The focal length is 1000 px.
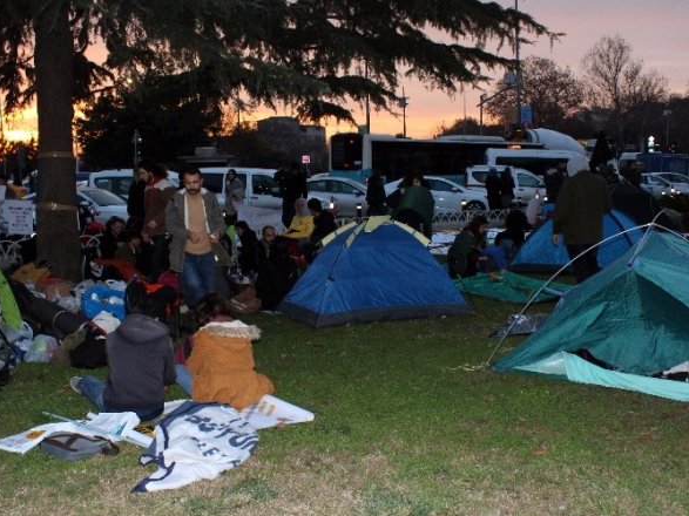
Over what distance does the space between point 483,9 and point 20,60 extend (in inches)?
219

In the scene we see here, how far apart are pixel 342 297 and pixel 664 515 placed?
19.5 ft

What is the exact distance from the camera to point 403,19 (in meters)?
11.8

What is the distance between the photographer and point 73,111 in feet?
39.4

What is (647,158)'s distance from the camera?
47.4 metres

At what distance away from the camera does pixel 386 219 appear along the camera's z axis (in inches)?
435

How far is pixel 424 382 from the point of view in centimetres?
799

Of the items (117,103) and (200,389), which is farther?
(117,103)

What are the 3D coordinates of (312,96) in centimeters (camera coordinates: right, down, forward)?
(-32, -161, 994)

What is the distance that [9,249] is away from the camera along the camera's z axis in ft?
53.0

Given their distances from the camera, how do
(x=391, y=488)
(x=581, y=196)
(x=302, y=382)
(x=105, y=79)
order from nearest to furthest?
(x=391, y=488) → (x=302, y=382) → (x=581, y=196) → (x=105, y=79)

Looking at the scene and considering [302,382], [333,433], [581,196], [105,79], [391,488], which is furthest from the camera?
[105,79]

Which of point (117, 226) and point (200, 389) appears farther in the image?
point (117, 226)

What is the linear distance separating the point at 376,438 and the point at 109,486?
1748mm

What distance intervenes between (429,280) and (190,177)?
9.85ft

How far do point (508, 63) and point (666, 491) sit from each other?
8.15 m

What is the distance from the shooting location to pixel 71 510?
518 centimetres

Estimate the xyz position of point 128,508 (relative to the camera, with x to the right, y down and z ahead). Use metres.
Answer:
(-1.13, 1.31, 5.20)

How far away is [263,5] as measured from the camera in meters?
10.6

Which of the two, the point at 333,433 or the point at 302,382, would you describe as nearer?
the point at 333,433

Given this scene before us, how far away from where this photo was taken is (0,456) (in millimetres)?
6078

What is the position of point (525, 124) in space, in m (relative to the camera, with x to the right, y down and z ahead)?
(9.29, -6.85, 51.17)

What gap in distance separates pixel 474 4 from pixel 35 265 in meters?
6.02
